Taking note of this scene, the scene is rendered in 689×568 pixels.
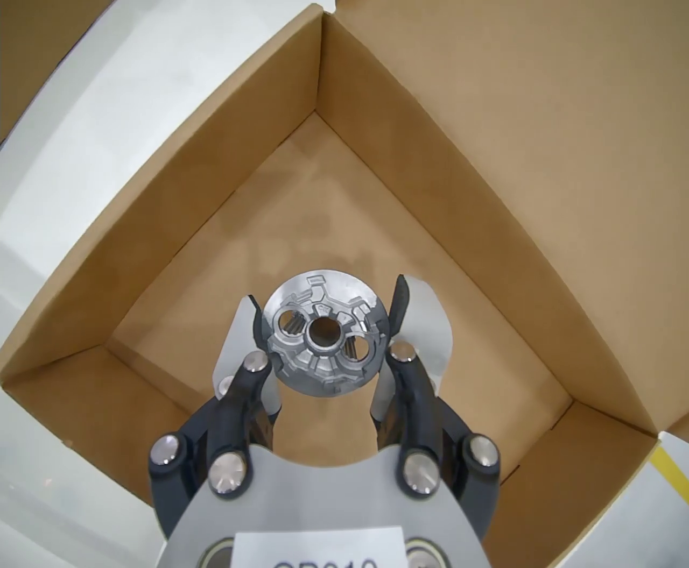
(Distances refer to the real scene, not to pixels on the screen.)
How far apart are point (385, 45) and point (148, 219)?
12.3 cm

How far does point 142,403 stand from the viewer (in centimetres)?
15.0

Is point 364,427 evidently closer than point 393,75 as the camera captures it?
No

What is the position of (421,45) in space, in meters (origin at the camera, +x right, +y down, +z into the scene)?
(0.032, -0.090, 0.097)

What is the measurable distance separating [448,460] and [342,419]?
0.131m

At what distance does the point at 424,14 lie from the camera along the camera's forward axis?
0.093 metres

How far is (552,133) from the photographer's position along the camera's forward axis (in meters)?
0.103

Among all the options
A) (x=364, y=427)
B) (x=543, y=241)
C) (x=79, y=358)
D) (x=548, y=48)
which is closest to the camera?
(x=548, y=48)

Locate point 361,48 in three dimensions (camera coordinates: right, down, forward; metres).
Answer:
(0.008, -0.092, 0.101)

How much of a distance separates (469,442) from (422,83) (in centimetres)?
12.7

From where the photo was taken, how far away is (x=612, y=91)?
0.307 ft

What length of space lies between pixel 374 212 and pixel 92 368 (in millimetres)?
194

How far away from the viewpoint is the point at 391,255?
0.583ft

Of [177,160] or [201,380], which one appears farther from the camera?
[201,380]

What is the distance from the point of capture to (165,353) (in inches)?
6.45

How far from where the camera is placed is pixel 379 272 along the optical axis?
0.178 metres

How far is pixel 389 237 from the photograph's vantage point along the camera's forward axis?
17.6cm

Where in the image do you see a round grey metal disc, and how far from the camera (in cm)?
[325,334], 11.2 cm
